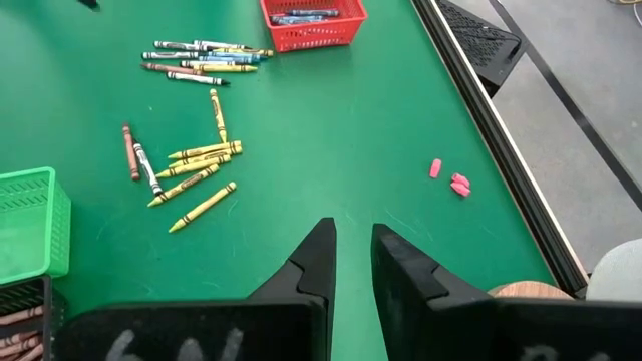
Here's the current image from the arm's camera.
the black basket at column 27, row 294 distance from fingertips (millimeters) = 361
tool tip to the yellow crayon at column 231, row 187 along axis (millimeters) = 273
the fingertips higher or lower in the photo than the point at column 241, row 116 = lower
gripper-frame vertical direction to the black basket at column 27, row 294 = down
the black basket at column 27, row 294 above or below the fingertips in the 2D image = below
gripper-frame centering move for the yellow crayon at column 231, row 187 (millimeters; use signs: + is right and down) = -128, 98
